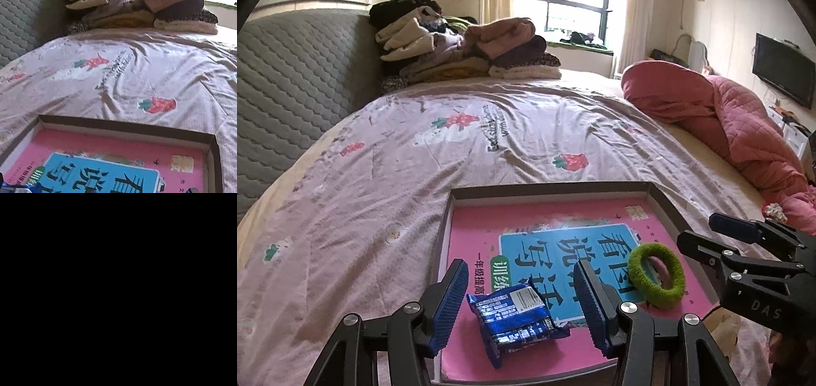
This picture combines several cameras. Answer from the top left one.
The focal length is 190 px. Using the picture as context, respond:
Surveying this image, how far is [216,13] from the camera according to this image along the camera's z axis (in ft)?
7.394

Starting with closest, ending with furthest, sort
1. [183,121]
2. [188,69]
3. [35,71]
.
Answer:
1. [183,121]
2. [188,69]
3. [35,71]

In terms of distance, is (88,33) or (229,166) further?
(88,33)

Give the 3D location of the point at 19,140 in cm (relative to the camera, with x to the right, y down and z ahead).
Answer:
(-17.0, 6.4, 28.7)

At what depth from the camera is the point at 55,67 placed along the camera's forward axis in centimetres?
60.3

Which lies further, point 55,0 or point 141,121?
point 55,0

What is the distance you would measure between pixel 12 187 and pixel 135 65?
1.416 feet

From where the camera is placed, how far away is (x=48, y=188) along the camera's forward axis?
0.718 feet

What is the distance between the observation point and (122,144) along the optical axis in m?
0.280

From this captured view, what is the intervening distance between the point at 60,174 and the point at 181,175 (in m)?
0.167

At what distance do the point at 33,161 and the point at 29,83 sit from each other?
12.91 inches

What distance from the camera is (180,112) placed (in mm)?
343

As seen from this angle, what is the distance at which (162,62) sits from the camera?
1.788 feet

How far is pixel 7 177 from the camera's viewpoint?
0.242m

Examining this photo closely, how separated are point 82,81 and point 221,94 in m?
0.339

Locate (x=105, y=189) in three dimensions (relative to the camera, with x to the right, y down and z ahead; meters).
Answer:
(-0.018, 0.112, 0.211)

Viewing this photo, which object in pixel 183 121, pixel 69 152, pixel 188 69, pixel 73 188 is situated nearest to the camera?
pixel 73 188

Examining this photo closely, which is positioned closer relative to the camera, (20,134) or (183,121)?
(20,134)

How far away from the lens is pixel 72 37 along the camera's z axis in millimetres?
981

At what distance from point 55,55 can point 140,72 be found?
391 millimetres

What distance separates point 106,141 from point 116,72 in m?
0.259

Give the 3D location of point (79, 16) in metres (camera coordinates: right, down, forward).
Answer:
(-0.289, -0.587, 1.274)

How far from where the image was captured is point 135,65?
21.06 inches
